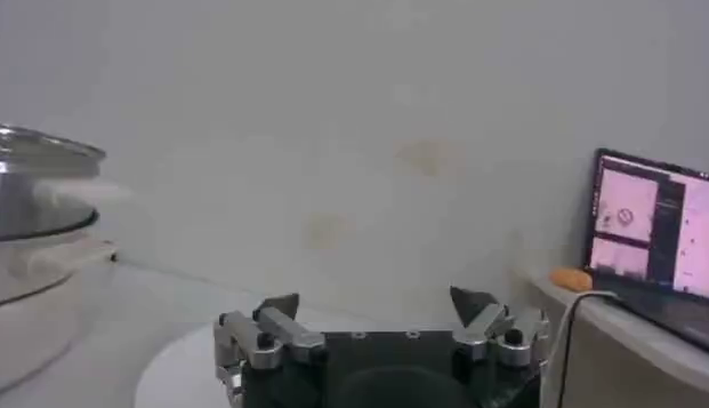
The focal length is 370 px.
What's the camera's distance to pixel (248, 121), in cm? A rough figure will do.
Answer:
66 cm
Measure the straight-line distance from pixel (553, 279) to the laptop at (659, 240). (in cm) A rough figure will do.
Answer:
24 cm
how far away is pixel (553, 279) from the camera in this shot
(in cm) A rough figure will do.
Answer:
63 cm
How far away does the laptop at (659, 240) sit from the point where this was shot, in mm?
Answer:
673 mm
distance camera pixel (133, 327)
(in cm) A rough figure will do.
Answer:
49 cm
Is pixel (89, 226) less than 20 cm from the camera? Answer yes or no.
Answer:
no
